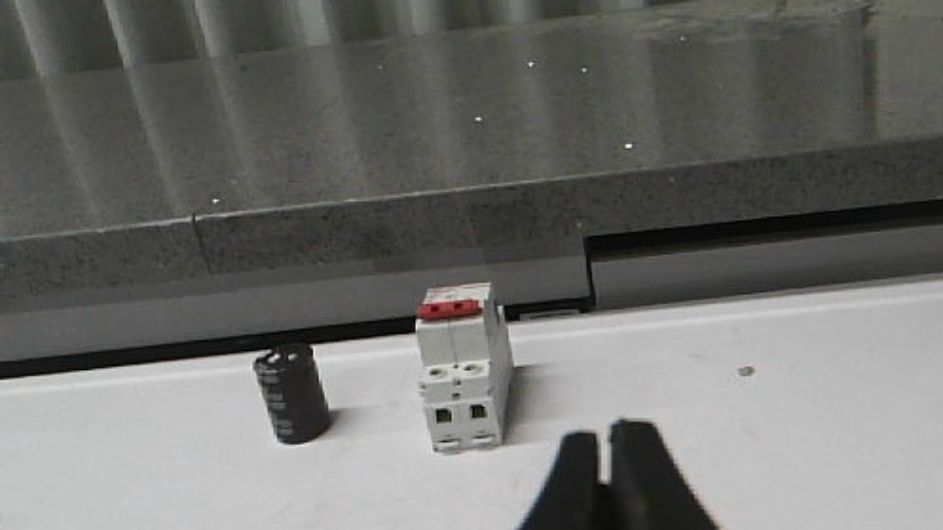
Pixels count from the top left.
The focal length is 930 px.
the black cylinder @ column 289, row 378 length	5.3 centimetres
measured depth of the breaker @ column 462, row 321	46.5 centimetres
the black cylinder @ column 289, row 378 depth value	48.8 centimetres
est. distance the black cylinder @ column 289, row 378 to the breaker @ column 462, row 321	10.1 centimetres
